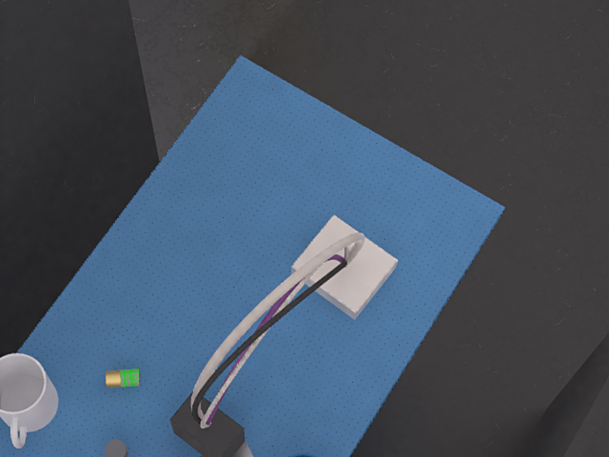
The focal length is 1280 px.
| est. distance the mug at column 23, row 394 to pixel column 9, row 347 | 0.8 metres. |
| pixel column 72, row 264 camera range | 2.8 metres. |
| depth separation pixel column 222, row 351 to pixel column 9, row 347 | 1.0 metres. |
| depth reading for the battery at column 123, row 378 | 1.9 metres. |
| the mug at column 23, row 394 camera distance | 1.9 metres. |
